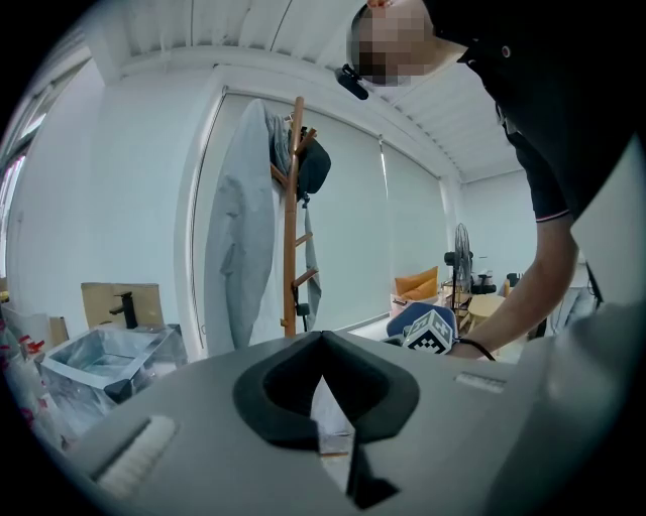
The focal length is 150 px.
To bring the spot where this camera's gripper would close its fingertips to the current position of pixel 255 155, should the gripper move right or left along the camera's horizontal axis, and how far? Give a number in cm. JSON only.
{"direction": "left", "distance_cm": 10.1}

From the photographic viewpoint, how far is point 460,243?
125.6 cm

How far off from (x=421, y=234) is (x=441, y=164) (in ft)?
5.545

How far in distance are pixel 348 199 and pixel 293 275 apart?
3.703 feet

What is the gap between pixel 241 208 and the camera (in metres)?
0.165

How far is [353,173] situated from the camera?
134.7 centimetres

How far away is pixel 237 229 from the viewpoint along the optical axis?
16.5 centimetres

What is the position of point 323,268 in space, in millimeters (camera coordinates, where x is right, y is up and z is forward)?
(7, -91, 1165)

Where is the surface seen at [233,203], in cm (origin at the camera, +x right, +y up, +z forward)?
(-10.5, 6.4, 16.1)

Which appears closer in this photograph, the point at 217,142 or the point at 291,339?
the point at 291,339

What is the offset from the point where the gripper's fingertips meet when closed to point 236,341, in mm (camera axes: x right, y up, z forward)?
(-113, -50, 49)

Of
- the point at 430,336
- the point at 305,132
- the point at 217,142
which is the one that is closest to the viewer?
the point at 430,336

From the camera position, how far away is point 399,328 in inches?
32.46

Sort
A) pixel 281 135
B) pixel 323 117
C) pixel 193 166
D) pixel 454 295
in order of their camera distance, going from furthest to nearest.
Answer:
pixel 454 295 → pixel 323 117 → pixel 193 166 → pixel 281 135

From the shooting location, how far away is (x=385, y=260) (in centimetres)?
150.4

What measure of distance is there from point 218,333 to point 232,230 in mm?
122

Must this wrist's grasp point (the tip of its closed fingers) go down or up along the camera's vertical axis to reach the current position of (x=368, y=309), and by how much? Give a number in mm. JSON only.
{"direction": "down", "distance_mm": 461}

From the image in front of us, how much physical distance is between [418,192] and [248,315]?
252.2cm

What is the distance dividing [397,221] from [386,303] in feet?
3.072

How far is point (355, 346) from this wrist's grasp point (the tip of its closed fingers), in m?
0.029

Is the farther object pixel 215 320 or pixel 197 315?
pixel 197 315

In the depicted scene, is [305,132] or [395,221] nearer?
[305,132]

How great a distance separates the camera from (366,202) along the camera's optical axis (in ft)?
4.614

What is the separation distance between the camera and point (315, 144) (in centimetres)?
39.8

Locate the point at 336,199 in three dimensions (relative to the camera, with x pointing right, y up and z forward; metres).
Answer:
(0.119, 0.489, 1.240)

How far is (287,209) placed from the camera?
39.1 centimetres

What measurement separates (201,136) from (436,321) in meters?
1.365
